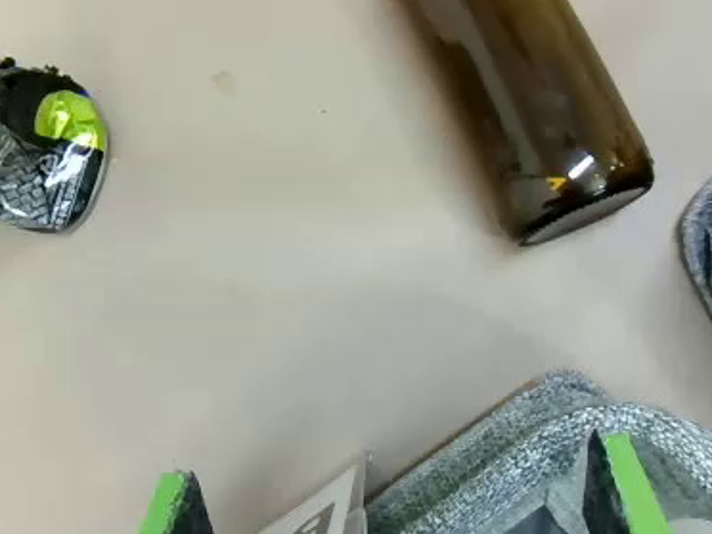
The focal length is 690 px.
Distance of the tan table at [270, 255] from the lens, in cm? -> 26cm.
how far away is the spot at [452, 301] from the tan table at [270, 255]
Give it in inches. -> 3in.
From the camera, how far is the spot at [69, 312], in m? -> 0.27m.
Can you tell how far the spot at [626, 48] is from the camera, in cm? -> 25cm.
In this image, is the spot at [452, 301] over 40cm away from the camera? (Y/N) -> N.
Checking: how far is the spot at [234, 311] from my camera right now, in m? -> 0.26m.
